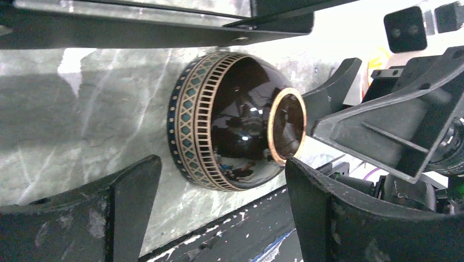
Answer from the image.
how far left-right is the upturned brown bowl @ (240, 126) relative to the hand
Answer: Looks like 0.4 inches to the right.
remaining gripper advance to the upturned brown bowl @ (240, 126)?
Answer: The upturned brown bowl @ (240, 126) is 0.3 inches ahead.
